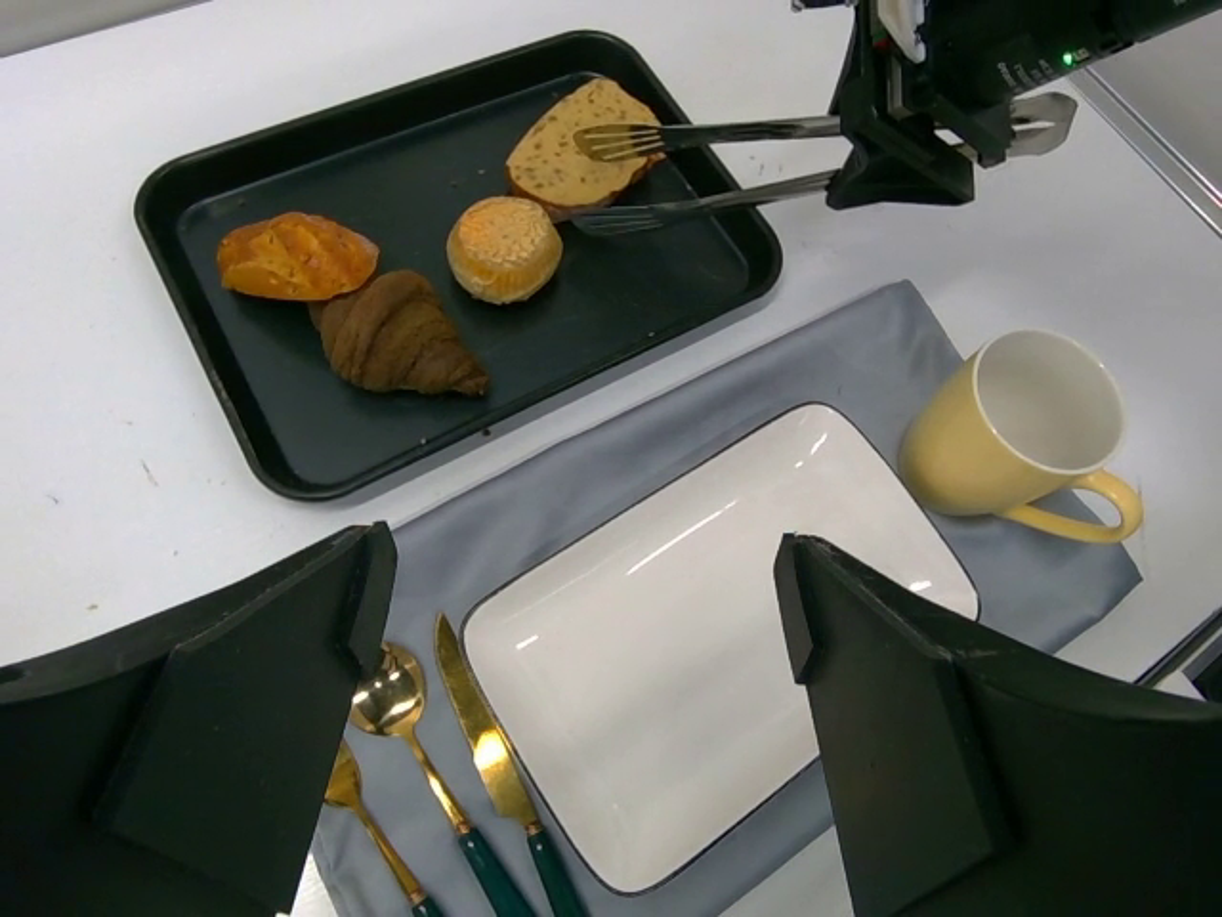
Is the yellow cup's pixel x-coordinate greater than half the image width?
yes

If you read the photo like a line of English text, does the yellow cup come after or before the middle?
after

